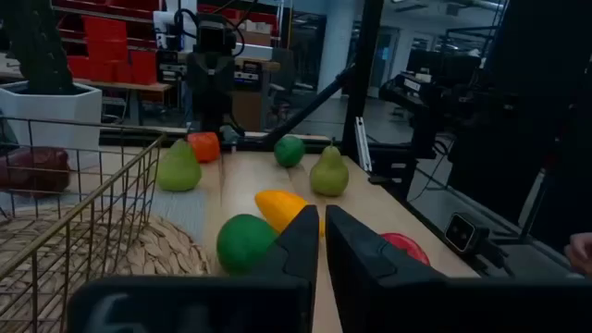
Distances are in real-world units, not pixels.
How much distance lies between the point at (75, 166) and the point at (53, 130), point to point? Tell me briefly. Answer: Just about 7.1 cm.
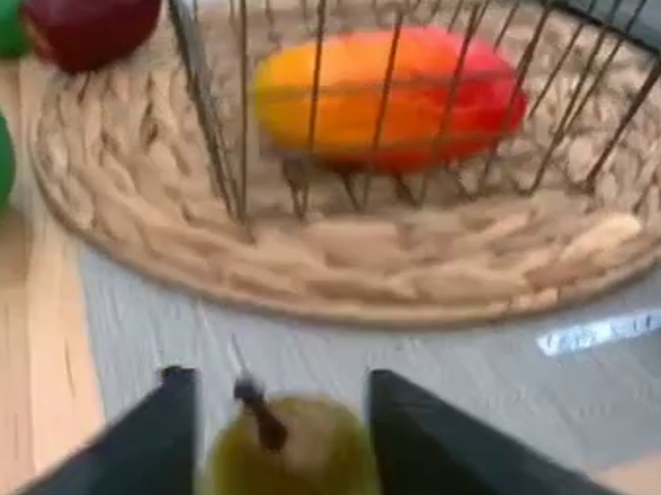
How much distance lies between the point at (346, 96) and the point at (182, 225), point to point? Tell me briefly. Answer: Just about 8.9 cm.
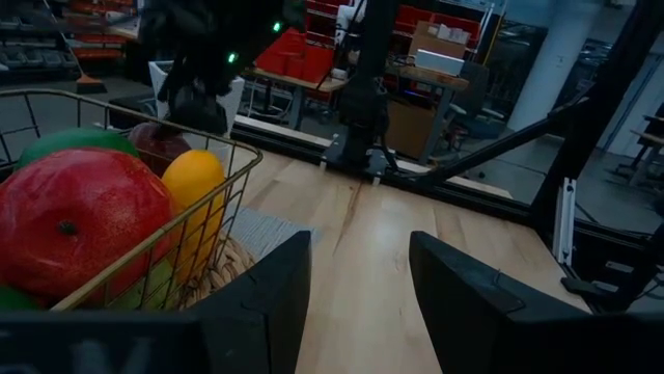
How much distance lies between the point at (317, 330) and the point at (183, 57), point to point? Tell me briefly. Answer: Just about 30.9 cm.
